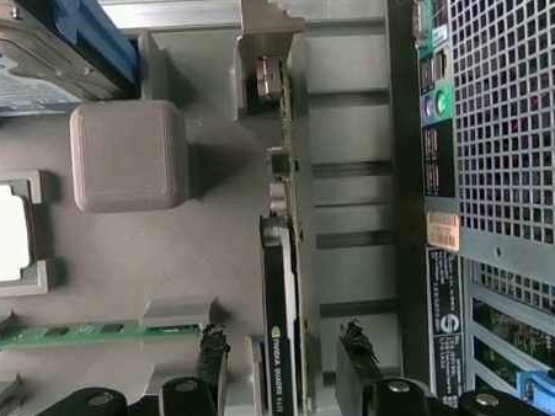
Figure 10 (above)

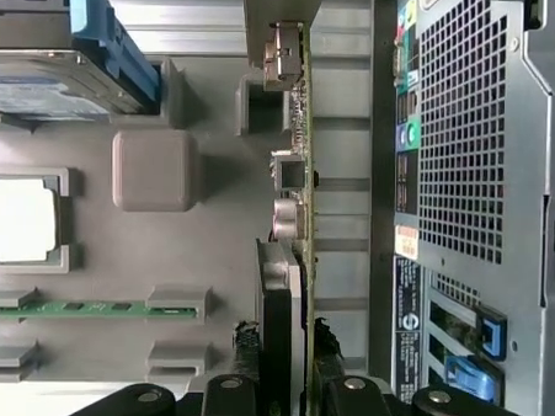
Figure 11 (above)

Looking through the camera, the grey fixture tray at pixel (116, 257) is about 31 cm away.
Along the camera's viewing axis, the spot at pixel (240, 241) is 31 cm out.
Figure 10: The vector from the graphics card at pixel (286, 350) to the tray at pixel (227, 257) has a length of 8 cm.
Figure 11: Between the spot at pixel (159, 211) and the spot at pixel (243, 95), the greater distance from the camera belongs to the spot at pixel (243, 95).
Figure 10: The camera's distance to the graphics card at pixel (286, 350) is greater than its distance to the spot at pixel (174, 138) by 7 cm.
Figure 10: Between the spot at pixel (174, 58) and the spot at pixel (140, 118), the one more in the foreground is the spot at pixel (140, 118).
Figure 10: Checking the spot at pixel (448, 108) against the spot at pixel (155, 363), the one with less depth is the spot at pixel (448, 108).
